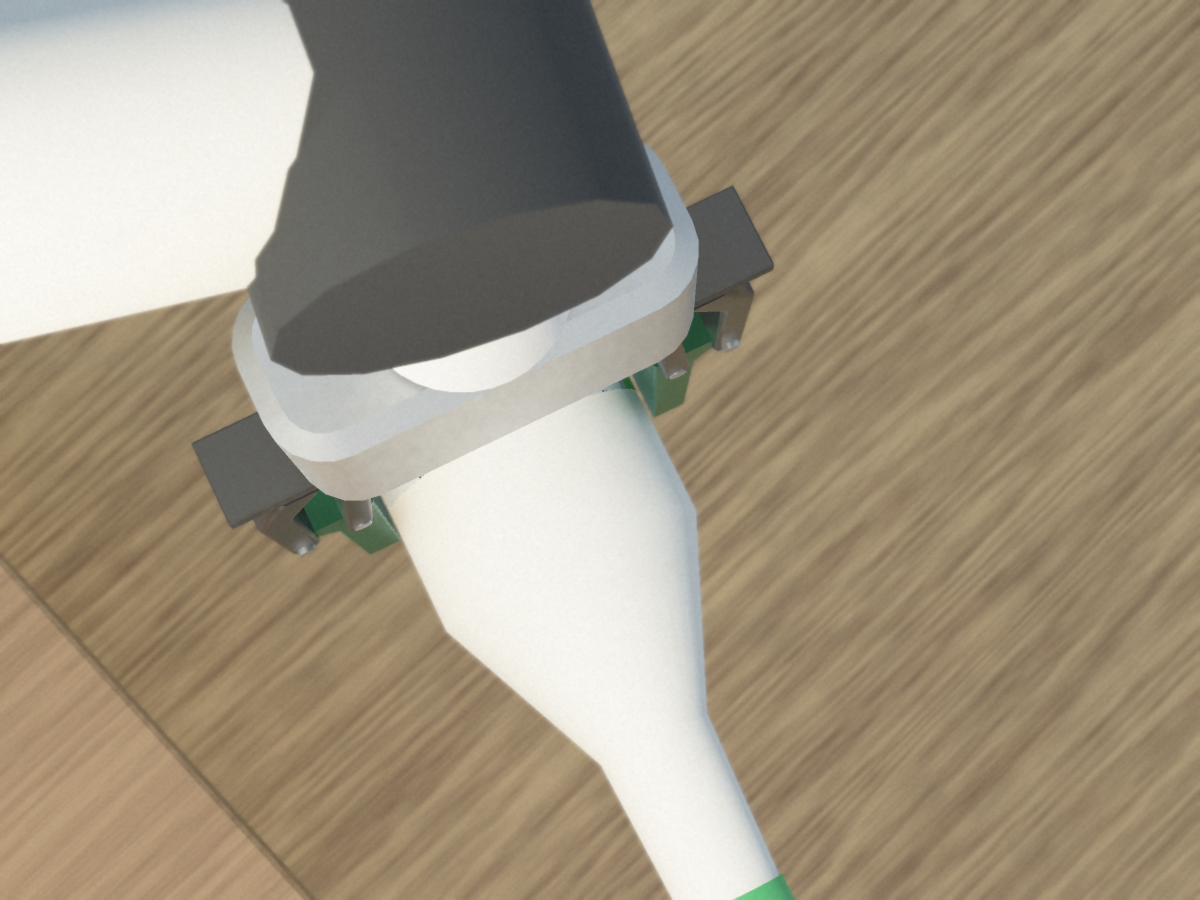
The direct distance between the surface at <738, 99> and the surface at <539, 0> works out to 145.6 centimetres.
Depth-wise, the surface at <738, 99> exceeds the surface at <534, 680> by 114.7 centimetres.
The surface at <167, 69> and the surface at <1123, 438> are 146.8 centimetres apart.
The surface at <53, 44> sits 30.3 centimetres from the camera.
